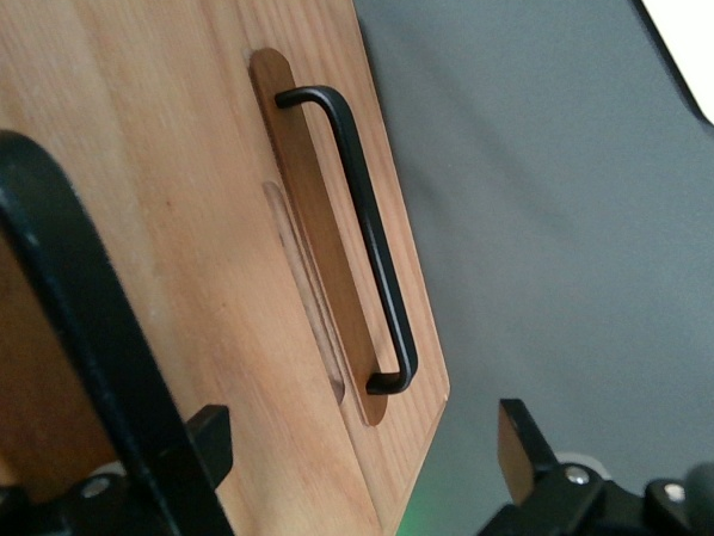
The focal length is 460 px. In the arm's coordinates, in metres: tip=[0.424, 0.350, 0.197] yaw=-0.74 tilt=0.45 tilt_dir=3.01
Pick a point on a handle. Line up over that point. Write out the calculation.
Handle: pixel (383, 383)
Spot straight below the gripper: (483, 219)
Offset right in the picture ≈ -0.026 m
Offset up in the picture ≈ -0.058 m
Picture right, in the arm's axes = (cos(yaw), sin(yaw)) = (cos(-0.74), sin(-0.74)) = (0.738, -0.674)
Picture up, in the arm's axes = (-sin(yaw), cos(yaw)) = (0.674, 0.738)
Move = offset right × picture right + offset up × picture up = -0.026 × (0.738, -0.674) + (-0.058) × (0.674, 0.738) = (-0.058, -0.025) m
Target = tip + move = (0.424, 0.350) + (-0.058, -0.025) = (0.366, 0.325) m
Length of the move = √((-0.058)² + (-0.025)²) = 0.063 m
Lined up already (within 0.02 m)? 0.063 ≥ 0.02, so no
